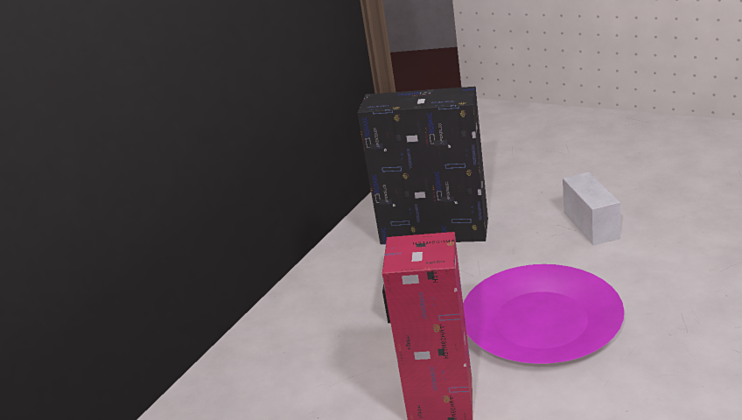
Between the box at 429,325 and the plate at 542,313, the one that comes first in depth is the box.
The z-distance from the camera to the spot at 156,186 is 1297 mm.
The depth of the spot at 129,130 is 1234 mm.
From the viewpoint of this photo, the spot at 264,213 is 1542 mm away.
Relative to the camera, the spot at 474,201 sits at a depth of 1190 mm.
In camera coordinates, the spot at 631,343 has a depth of 990 mm.
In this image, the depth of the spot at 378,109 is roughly 1145 mm.
